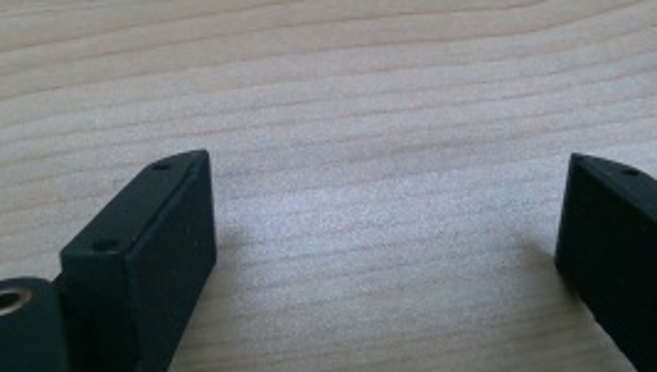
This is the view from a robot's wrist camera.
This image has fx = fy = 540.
The camera sees the spot at (126,267) at a depth of 0.07 m.
The camera is separated from the spot at (148,3) by 0.14 m.
Straight-line distance, the spot at (372,149) to the spot at (50,166): 0.07 m.
